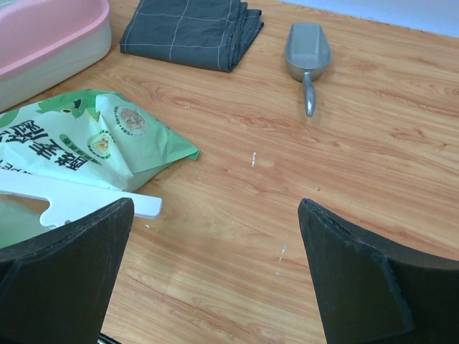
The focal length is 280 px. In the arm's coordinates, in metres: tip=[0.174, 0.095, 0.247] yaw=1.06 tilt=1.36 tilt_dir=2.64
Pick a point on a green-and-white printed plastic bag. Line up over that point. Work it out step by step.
Green-and-white printed plastic bag: at (88, 136)
Spot straight below the gripper: (228, 273)
Gap right in the picture: about -0.170 m
Gap up in the picture: about 0.146 m
Picture right, in the arm's axes = (cos(yaw), sin(yaw)) = (cos(1.06), sin(1.06)) = (0.489, 0.872)
Picture up, in the arm's axes = (-sin(yaw), cos(yaw)) = (-0.872, 0.489)
Move = gap right * picture right + gap up * picture up = -0.170 * (0.489, 0.872) + 0.146 * (-0.872, 0.489) = (-0.210, -0.077) m
New position = tip + move = (0.174, 0.095) + (-0.210, -0.077) = (-0.036, 0.018) m
Length of the move = sqrt((-0.210)^2 + (-0.077)^2) = 0.224 m
Lined up already (within 0.02 m)? 0.224 >= 0.02, so no
